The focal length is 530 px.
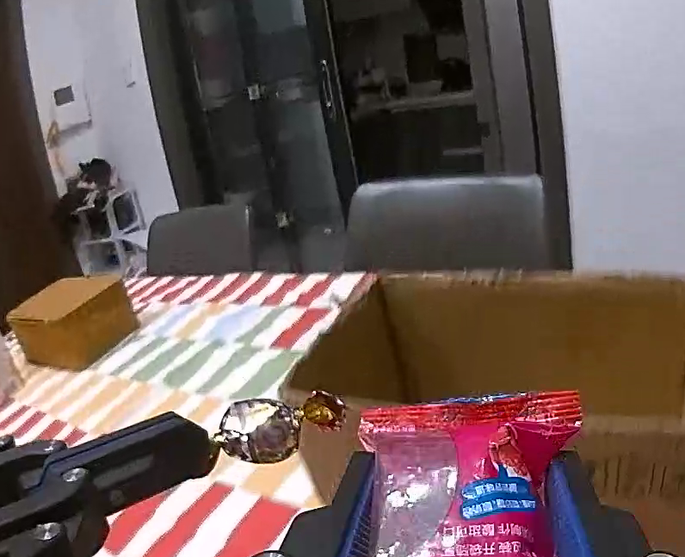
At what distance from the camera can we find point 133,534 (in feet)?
1.36

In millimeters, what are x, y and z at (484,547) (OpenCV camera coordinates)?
(24, 48, 84)

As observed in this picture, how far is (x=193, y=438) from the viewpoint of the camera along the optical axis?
0.509ft

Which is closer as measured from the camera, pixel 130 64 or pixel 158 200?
pixel 130 64

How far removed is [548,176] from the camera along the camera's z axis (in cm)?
136.4

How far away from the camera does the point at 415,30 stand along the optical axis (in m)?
3.21

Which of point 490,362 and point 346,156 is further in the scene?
point 346,156

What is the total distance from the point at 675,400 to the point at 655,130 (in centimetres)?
110.3

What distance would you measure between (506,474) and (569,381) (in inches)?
11.52

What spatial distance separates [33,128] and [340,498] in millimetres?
2620

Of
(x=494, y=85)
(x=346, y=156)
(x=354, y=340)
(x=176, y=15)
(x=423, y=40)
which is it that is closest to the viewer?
(x=354, y=340)

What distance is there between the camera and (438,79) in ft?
10.89

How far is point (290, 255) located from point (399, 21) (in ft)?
6.51

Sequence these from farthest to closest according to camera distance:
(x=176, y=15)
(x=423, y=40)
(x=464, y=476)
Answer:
(x=423, y=40), (x=176, y=15), (x=464, y=476)

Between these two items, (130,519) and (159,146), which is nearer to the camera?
(130,519)

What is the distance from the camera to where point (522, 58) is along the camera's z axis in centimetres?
135.9

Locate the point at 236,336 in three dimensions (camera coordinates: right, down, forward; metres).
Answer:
(-0.152, 0.079, 0.742)

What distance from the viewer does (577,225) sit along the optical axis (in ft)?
4.51

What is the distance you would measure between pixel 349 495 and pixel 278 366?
543mm

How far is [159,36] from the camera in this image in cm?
197.1

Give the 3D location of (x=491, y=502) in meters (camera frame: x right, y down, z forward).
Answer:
(0.027, 0.043, 0.092)

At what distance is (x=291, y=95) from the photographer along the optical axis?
1843mm

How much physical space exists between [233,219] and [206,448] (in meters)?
0.93
